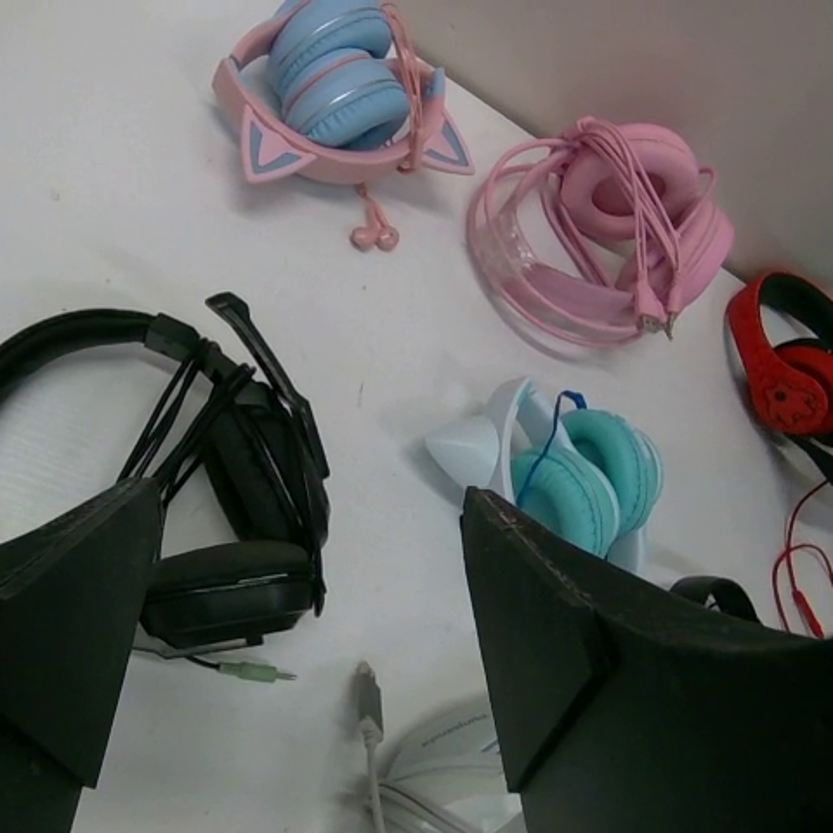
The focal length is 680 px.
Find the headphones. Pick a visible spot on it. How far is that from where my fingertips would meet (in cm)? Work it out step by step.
Where the fingertips would meet: at (305, 499), depth ≈ 14.9 cm
Headphones: at (613, 183), depth ≈ 54.0 cm
Forward = object depth - fingertip depth = 54.0 - 14.9 = 39.1 cm
Right of the fingertips ≈ 22.9 cm
Down from the fingertips ≈ -20.8 cm
Distance = √(forward² + right² + down²) = √(39.1² + 22.9² + (-20.8)²) = 49.9 cm
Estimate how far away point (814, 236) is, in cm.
64.1
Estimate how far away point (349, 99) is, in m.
0.41
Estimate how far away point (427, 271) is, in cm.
50.4
